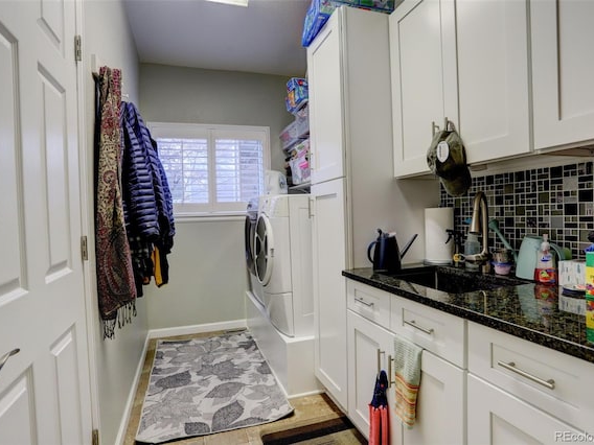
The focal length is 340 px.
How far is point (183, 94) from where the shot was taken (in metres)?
3.44

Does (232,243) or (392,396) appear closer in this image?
(392,396)

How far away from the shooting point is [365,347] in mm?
1638

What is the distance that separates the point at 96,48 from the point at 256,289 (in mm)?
2227

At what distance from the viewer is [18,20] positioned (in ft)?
2.71

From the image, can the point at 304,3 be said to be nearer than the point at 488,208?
No

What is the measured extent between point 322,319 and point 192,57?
8.94 feet

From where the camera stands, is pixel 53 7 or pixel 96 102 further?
pixel 96 102

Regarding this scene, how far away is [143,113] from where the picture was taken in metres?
3.32

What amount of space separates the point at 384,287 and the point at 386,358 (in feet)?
1.01

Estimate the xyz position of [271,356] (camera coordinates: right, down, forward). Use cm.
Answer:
(-20, 102, 257)

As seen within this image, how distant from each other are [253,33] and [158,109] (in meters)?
1.24

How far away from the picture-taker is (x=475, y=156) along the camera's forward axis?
4.56ft

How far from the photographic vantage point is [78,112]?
1.28 metres

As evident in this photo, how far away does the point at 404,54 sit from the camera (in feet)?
5.71

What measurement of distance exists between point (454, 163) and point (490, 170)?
0.34 metres

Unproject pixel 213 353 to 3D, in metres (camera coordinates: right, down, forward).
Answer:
(-0.72, 1.14, 2.92)

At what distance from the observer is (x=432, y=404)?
4.00 feet

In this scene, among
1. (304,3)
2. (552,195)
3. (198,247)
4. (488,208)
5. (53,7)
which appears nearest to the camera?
(53,7)

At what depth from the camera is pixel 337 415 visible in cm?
200

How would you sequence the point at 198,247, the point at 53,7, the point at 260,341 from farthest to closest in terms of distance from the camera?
the point at 198,247 → the point at 260,341 → the point at 53,7

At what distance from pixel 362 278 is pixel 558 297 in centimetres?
73

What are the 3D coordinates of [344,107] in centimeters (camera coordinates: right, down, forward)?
(25, -60, 179)
